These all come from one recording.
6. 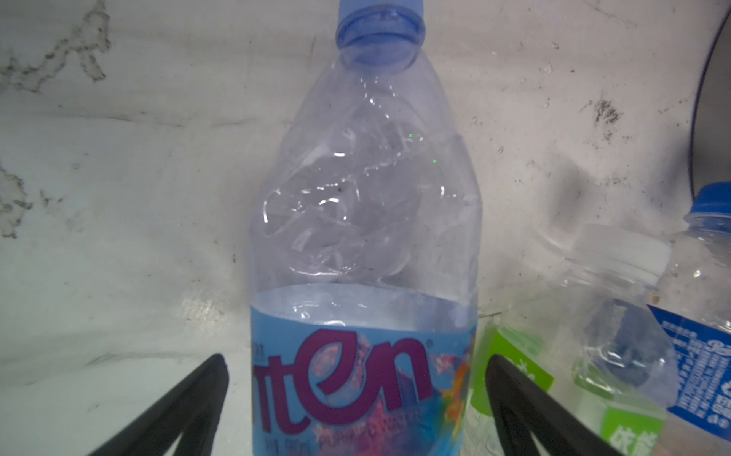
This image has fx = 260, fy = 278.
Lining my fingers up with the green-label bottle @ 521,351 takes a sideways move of 7.8 cm to the right.
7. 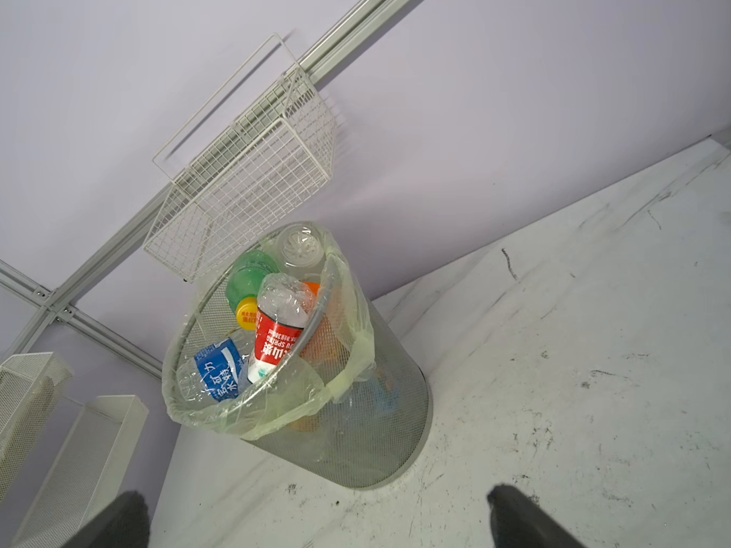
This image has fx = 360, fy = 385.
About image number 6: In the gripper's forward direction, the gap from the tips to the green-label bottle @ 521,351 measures 2.1 cm.
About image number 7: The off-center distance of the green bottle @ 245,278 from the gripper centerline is 8.8 cm to the left.
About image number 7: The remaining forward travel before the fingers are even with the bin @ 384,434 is 26.1 cm.
